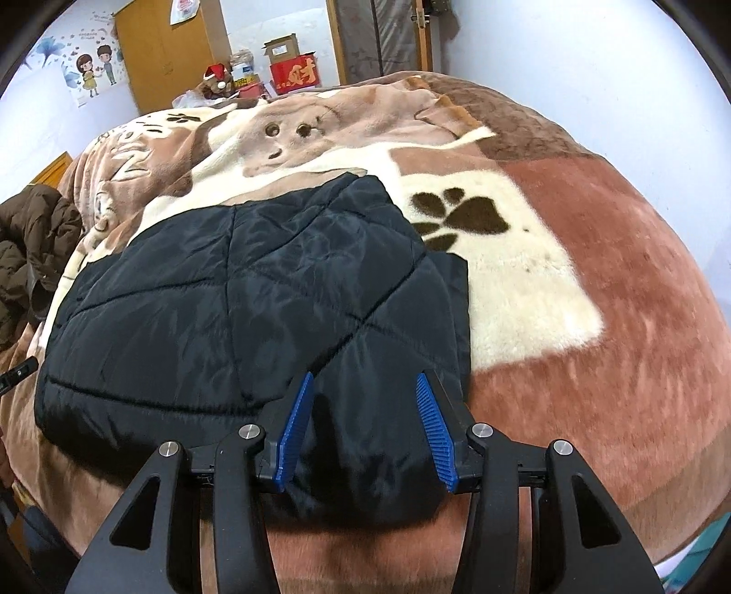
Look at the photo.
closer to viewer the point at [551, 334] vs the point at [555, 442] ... the point at [555, 442]
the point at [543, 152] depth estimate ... 31.7 centimeters
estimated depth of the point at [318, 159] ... 44.9 centimeters
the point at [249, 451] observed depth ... 6.6 centimeters
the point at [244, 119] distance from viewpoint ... 50.6 centimeters
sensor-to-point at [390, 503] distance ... 12.0 centimeters
